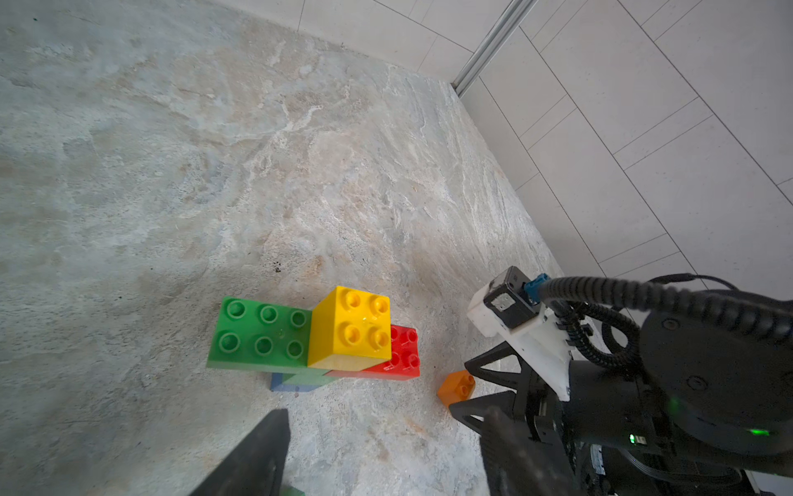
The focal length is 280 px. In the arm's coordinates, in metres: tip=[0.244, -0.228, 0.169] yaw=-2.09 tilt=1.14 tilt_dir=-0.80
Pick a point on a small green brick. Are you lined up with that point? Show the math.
Small green brick: pixel (260, 339)
Going straight down, the gripper lands at: (277, 440)
Error right in the picture ≈ -0.039 m
Error up in the picture ≈ 0.036 m
Picture right, in the arm's axes = (cos(yaw), sin(yaw)) = (cos(-2.09), sin(-2.09)) = (-0.496, -0.868)
Picture up, in the arm's axes = (-sin(yaw), cos(yaw)) = (0.868, -0.496)
Move = error right · picture right + error up · picture up = -0.039 · (-0.496, -0.868) + 0.036 · (0.868, -0.496) = (0.051, 0.016) m
Target = tip + move = (0.244, -0.228) + (0.051, 0.016) = (0.295, -0.212) m
Length of the move = √(0.051² + 0.016²) = 0.053 m
Lined up (within 0.02 m)? 0.053 ≥ 0.02, so no
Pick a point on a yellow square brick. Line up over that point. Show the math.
Yellow square brick: pixel (351, 317)
Going straight down, the gripper lands at: (277, 440)
Error right in the picture ≈ -0.005 m (measured in the arm's xy plane; from this camera angle, the point appears right of the landing spot)
Error up in the picture ≈ 0.042 m
Picture right, in the arm's axes = (cos(yaw), sin(yaw)) = (cos(-2.09), sin(-2.09)) = (-0.496, -0.868)
Picture up, in the arm's axes = (-sin(yaw), cos(yaw)) = (0.868, -0.496)
Move = error right · picture right + error up · picture up = -0.005 · (-0.496, -0.868) + 0.042 · (0.868, -0.496) = (0.039, -0.016) m
Target = tip + move = (0.244, -0.228) + (0.039, -0.016) = (0.283, -0.244) m
Length of the move = √(0.039² + (-0.016)²) = 0.042 m
Lined up before moving (within 0.02 m)? 0.042 ≥ 0.02, so no
